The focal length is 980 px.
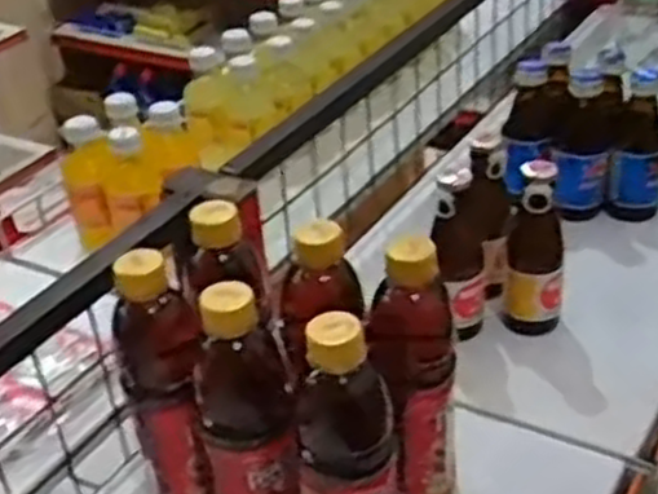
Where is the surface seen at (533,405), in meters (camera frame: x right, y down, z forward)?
(0.149, 0.115, 0.707)

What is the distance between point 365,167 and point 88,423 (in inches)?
14.86

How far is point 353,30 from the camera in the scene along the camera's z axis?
1.113m

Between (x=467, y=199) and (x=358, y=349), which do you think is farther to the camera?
(x=467, y=199)

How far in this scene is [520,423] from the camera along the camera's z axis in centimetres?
69.5

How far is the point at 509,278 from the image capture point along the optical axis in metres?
0.771

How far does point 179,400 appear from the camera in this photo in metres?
0.601

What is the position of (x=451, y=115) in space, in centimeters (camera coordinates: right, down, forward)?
(13.2, -14.1, 106.7)

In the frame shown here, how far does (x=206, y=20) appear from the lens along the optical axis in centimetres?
286.9

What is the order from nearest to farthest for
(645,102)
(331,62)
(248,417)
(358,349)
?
(358,349) < (248,417) < (645,102) < (331,62)

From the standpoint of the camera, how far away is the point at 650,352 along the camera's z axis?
2.853 ft

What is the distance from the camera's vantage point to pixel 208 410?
1.832 ft

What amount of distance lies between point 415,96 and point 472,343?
316 millimetres

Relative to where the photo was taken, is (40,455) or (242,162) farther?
(242,162)

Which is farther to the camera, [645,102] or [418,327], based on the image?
[645,102]

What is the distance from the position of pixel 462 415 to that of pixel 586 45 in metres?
0.727

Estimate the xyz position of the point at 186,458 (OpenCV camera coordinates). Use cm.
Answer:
(-8.9, 13.2, 61.1)

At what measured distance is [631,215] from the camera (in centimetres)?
89.9

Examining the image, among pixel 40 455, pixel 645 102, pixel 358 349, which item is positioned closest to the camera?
pixel 358 349

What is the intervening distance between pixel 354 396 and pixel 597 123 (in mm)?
524

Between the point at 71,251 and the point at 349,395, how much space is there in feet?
1.643

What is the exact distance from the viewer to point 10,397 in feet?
2.475

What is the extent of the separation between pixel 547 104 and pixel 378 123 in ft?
0.565
